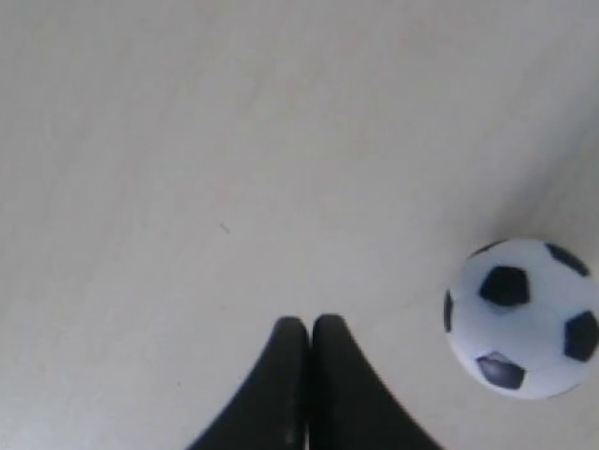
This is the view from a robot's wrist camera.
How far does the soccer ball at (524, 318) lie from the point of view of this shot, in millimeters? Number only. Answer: 128
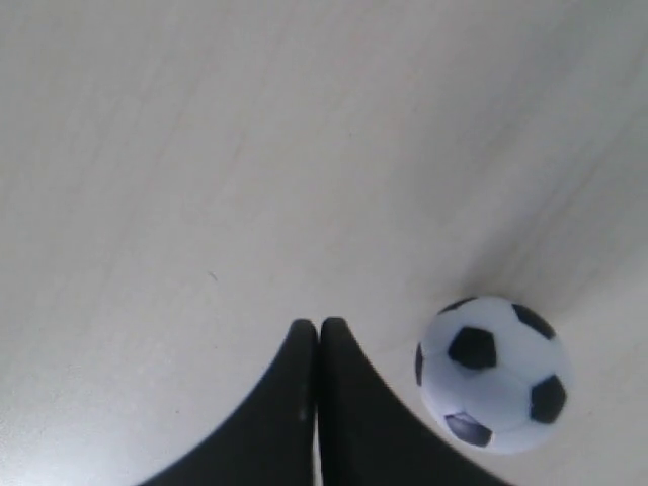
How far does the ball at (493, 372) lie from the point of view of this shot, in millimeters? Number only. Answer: 105
